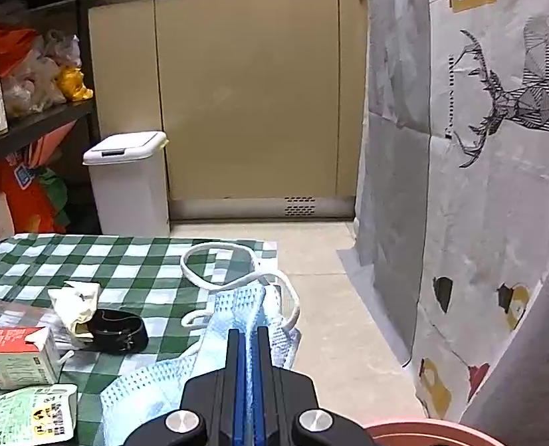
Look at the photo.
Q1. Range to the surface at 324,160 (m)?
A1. It's about 1.29 metres away.

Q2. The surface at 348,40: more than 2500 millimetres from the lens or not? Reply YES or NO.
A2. NO

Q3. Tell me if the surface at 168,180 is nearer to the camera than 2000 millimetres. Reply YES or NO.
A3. YES

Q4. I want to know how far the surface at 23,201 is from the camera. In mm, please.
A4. I'd estimate 836 millimetres.

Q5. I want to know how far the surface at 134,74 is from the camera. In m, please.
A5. That's 1.13 metres.

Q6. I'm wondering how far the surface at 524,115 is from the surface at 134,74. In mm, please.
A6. roughly 1077 millimetres

